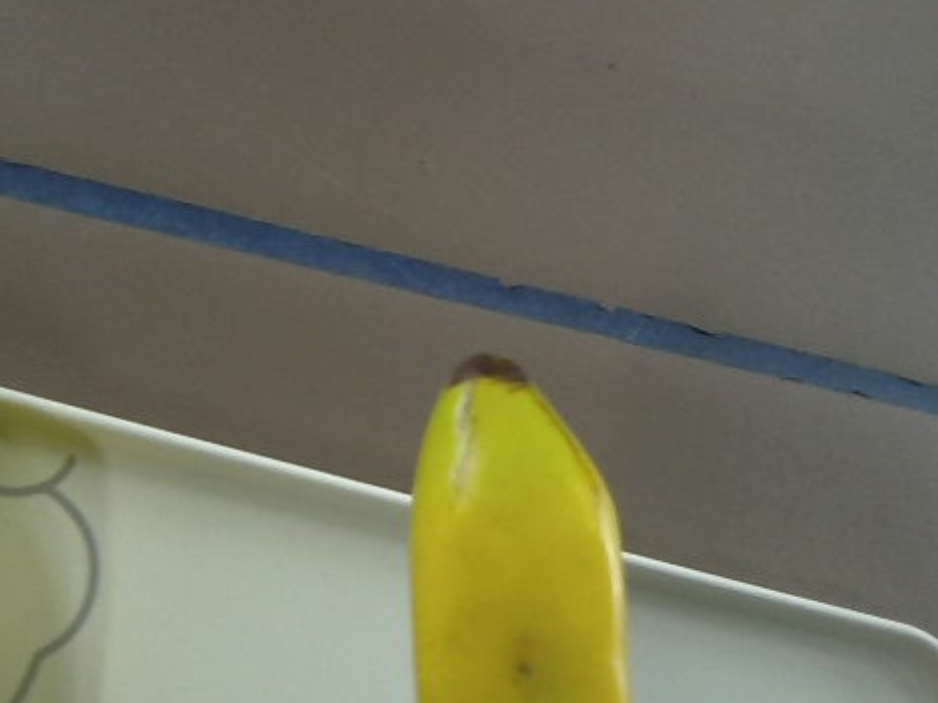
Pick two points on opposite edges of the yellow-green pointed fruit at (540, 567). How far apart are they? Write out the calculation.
Real size ~ 3.0 cm
Endpoints: (411, 572), (618, 565)
Size in pixels = sqrt((618 - 411)**2 + (572 - 565)**2) = 207 px
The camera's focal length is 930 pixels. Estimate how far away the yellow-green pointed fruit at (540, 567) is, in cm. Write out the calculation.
Distance = focal length * real size / size in pixels = 930 * 3.0 / 207 = 13.5 cm
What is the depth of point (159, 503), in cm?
23.5
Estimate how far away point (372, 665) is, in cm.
24.0
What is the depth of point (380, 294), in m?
0.262
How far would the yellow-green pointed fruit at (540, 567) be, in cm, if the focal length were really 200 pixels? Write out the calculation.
Distance = focal length * real size / size in pixels = 200 * 3.0 / 207 = 2.9 cm
